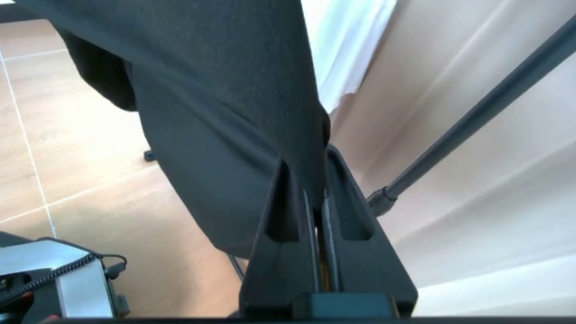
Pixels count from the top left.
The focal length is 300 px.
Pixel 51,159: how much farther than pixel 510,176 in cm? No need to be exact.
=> Pixel 51,159 is 57 cm farther back.
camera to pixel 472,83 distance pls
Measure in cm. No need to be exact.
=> It's roughly 51 cm from the lens.
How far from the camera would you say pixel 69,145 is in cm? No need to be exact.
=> Maybe 115 cm.
